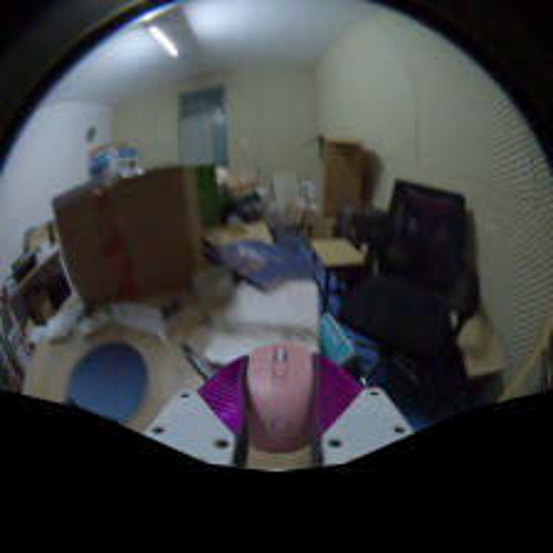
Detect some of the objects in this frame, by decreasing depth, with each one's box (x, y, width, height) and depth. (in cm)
tall cardboard box: [318, 136, 45, 81]; 169.0 cm
black office chair: [336, 205, 54, 86]; 154.4 cm
light blue box: [321, 311, 35, 54]; 107.7 cm
black office chair: [338, 180, 141, 203]; 90.5 cm
gray round container: [193, 267, 42, 37]; 45.2 cm
large cardboard box: [52, 168, 150, 141]; 42.6 cm
open notebook: [205, 281, 113, 84]; 38.7 cm
black pen: [180, 343, 35, 37]; 31.5 cm

